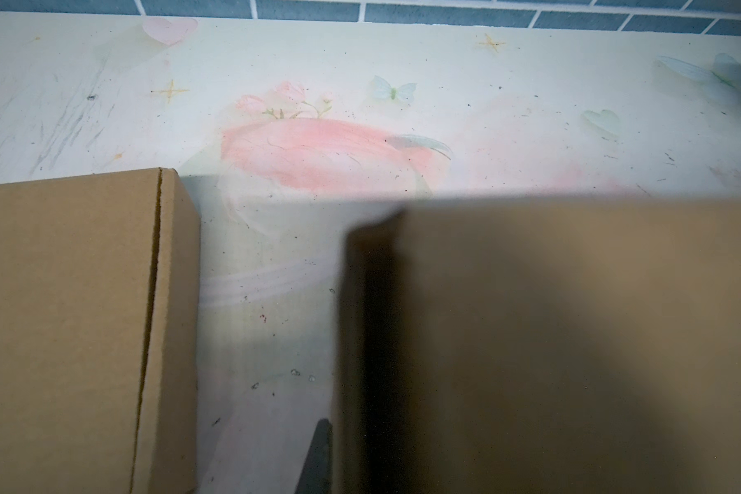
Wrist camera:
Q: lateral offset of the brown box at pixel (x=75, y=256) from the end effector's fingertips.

Left: 0.114m

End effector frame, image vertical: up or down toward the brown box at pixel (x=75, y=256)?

Up

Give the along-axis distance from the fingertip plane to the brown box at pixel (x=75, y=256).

About 0.053m

